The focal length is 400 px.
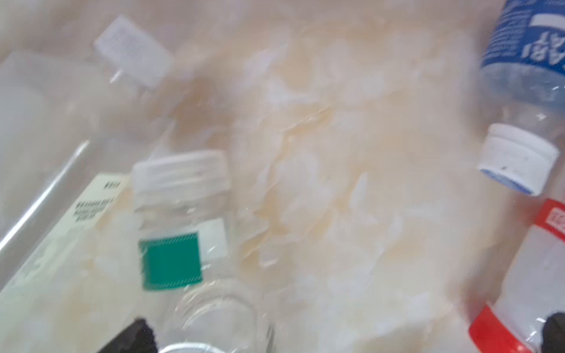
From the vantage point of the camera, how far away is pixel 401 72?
20.6 cm

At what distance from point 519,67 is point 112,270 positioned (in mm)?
215

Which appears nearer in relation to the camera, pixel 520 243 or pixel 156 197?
pixel 156 197

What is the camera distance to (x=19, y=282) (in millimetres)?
192

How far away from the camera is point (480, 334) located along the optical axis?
188 millimetres

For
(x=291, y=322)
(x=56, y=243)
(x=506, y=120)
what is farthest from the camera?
(x=291, y=322)

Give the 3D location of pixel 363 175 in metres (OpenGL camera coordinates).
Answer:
(0.044, 0.001, -0.211)

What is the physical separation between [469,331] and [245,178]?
0.435 ft

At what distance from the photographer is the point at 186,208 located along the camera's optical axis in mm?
174

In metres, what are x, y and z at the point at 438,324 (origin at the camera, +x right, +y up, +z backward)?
(0.082, -0.071, -0.210)

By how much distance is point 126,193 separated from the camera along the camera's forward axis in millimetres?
225

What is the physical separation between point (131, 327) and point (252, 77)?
14.0 centimetres

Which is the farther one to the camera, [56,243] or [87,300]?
[87,300]

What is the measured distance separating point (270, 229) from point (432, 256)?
86 mm

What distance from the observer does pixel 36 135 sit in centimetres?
17.4

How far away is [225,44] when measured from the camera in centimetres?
21.6

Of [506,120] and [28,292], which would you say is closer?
[506,120]

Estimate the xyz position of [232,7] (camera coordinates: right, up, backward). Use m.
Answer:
(-0.026, 0.087, -0.214)

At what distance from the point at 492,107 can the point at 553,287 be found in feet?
0.288

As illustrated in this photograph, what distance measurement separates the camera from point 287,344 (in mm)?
218

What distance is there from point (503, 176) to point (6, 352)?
249 mm

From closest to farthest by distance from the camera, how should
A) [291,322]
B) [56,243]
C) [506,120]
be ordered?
[506,120]
[56,243]
[291,322]

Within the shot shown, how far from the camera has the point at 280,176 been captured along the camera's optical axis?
8.47 inches
